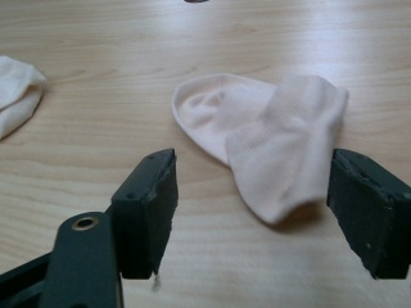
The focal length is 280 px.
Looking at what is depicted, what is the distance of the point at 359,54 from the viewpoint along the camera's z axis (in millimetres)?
216

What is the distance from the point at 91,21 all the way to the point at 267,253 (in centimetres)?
36.5

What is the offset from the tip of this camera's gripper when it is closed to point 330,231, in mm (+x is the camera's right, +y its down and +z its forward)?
(43, 32, 23)

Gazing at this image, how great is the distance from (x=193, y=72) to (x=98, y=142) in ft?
0.33

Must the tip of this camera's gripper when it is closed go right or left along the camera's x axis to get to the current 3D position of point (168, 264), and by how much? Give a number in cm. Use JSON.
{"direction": "left", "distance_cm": 3.7}

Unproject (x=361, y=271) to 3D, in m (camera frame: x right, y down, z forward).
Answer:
(0.070, 0.053, 0.119)

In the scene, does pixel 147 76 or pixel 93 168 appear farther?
pixel 147 76

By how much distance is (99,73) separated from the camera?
28.0 cm

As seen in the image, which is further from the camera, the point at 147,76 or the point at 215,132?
the point at 147,76

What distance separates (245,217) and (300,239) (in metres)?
0.03

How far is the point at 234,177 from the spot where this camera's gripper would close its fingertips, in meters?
0.06

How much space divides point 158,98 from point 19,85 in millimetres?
125

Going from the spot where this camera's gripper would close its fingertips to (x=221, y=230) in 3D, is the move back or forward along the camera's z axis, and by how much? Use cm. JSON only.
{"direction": "forward", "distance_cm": 3.7}

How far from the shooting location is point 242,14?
0.981ft

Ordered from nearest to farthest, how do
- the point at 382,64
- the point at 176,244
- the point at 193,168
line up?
the point at 176,244, the point at 193,168, the point at 382,64

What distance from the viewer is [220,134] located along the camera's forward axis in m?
0.19

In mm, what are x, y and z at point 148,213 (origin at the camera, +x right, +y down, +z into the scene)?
(-14, 15, 71)

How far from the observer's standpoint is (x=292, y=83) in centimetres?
16.8

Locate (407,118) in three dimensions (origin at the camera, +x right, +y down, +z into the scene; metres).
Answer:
(0.129, -0.023, 0.166)

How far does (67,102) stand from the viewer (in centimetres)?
25.9

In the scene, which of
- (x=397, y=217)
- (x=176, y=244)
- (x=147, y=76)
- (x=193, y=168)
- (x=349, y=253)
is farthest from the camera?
(x=147, y=76)

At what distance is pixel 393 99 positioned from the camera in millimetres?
178

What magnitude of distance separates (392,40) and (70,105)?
0.922 feet

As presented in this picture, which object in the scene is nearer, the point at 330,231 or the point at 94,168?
the point at 330,231

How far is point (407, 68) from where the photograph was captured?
194 mm

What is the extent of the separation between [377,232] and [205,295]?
3.46 inches

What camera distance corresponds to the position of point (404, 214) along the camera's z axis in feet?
0.21
